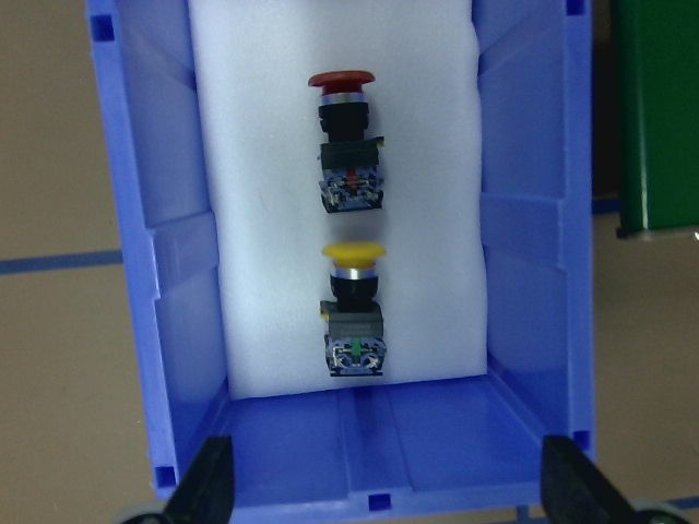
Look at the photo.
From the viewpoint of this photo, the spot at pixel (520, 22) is 24.6 cm away.
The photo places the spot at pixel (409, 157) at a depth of 31.6 cm.
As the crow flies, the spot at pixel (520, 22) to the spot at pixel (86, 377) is 35.1 cm.
